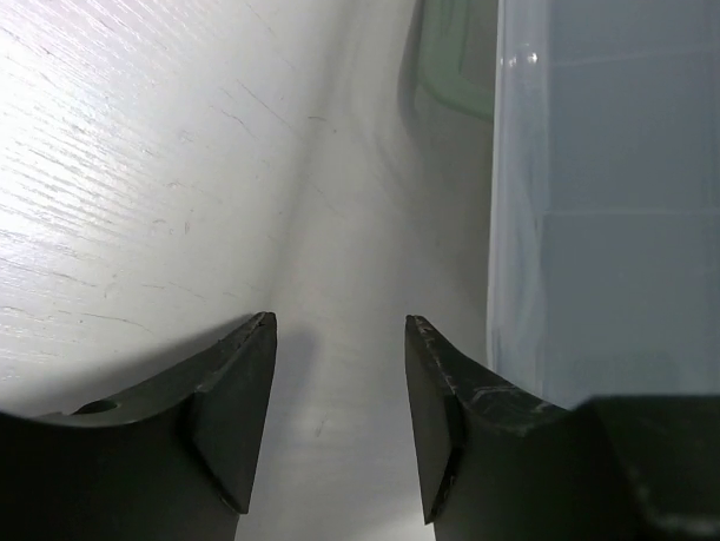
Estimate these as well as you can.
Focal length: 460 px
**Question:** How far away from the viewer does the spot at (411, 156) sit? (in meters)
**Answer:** I'd estimate 0.224 meters.

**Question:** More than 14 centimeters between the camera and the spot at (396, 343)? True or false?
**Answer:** True

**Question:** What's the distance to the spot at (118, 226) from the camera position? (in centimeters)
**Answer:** Close to 11.1 centimeters.

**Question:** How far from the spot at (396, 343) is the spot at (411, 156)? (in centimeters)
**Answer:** They're about 9.1 centimeters apart.

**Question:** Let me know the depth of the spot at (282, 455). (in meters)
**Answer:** About 0.164 meters.

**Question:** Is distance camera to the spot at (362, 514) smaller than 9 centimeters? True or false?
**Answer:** False

